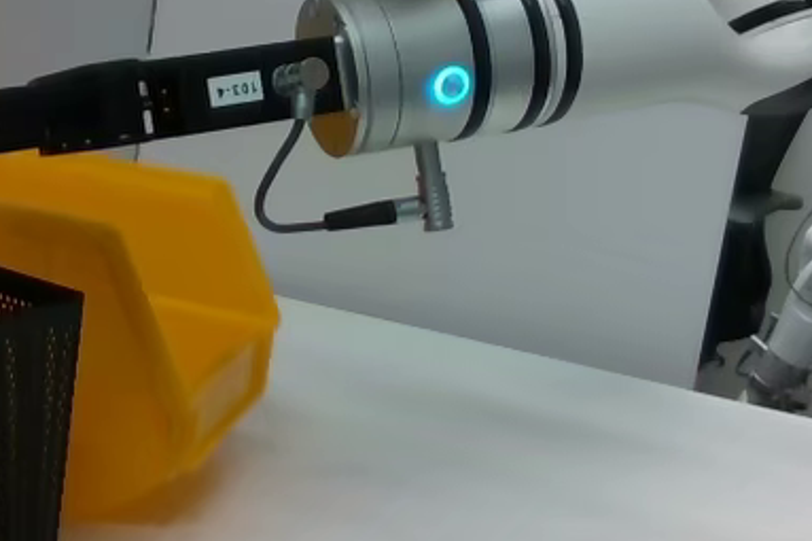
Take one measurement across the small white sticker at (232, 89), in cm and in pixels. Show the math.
True size ≈ 1.7 cm
Opposite edges: (208, 94), (262, 85)
Size in the image = √((262 - 208)² + (94 - 85)²) = 55 px
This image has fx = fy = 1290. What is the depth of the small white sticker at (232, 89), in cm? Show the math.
Distance = focal length · true size / size in the image = 1290 · 1.7 / 55 = 39.9 cm
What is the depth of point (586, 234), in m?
0.846
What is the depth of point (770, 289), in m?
2.434
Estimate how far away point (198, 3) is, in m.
0.895
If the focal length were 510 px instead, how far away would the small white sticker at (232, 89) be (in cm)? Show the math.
Distance = focal length · true size / size in the image = 510 · 1.7 / 55 = 15.8 cm
